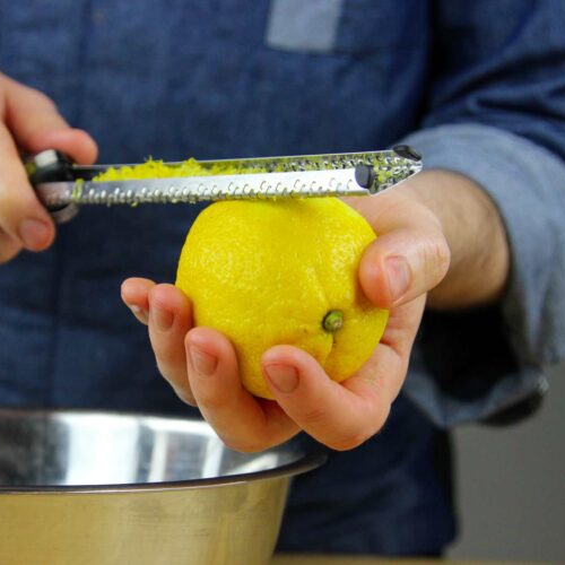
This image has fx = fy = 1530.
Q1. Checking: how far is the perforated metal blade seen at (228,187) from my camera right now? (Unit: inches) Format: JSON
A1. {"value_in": 23.4}

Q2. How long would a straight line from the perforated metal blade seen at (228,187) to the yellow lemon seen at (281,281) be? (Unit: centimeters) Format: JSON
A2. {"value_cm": 4.2}

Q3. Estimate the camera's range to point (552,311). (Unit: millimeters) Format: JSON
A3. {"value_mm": 868}

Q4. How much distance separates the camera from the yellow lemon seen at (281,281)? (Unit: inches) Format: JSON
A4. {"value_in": 23.1}

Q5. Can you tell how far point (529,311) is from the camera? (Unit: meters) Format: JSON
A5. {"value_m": 0.858}

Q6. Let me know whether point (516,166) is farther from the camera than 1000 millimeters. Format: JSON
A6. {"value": false}

